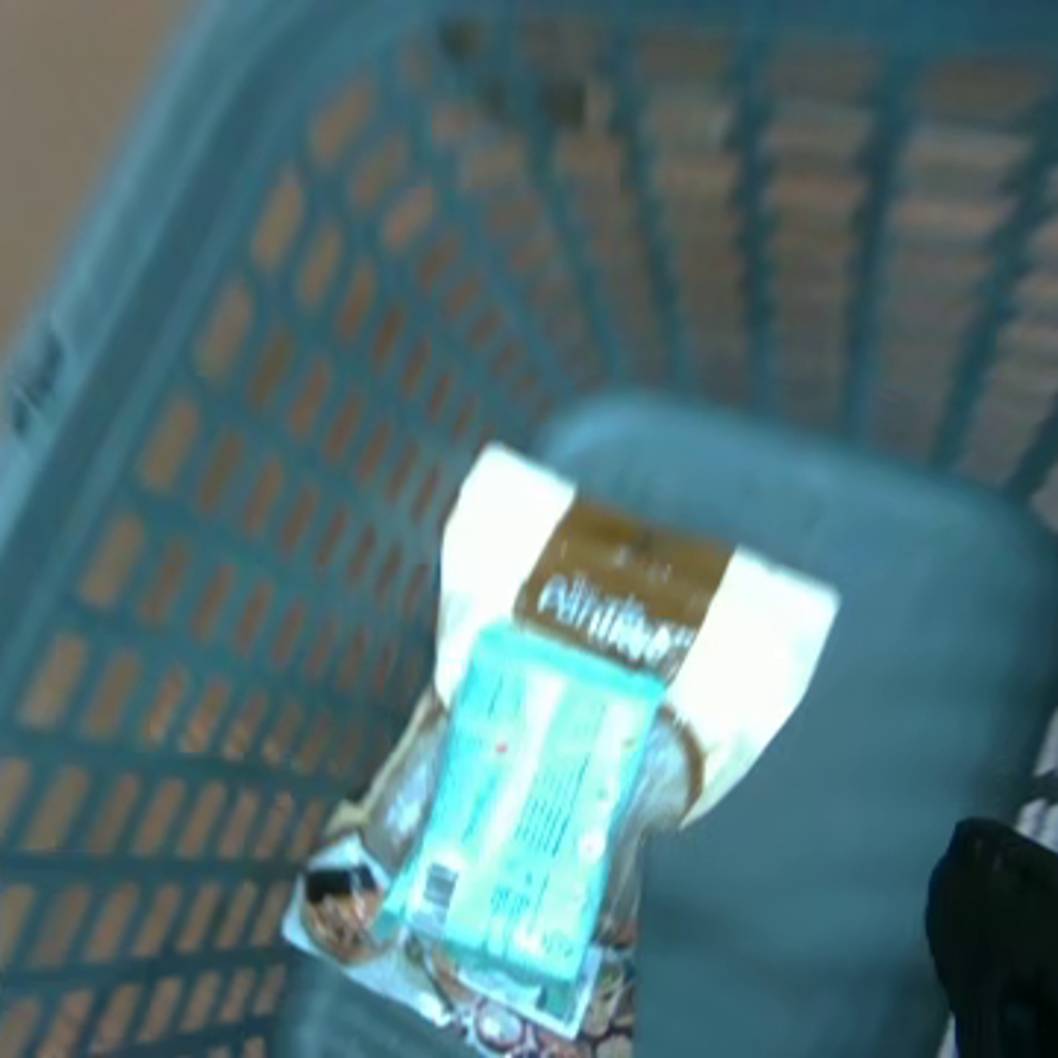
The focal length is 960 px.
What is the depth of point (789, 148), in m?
0.227
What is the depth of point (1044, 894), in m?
0.077
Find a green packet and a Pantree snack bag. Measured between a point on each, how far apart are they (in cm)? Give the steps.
Green packet: at (501, 886), depth ≈ 35.0 cm
Pantree snack bag: at (630, 636), depth ≈ 37.9 cm
Gap in the image plane ≈ 10.3 cm
Depth gap = 37.9 - 35.0 = 2.9 cm
Total distance = √(gap in the image plane² + depth gap²) = √(10.3² + 2.9²) = 10.7 cm
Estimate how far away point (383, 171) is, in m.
0.287
